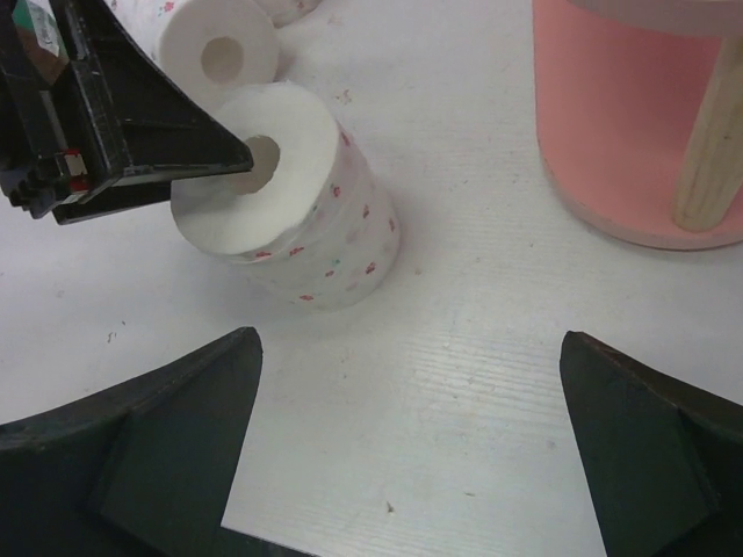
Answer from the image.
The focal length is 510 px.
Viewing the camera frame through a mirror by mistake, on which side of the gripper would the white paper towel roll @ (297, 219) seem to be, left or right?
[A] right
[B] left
[A] right
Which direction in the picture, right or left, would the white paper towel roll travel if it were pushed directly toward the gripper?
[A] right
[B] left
[A] right
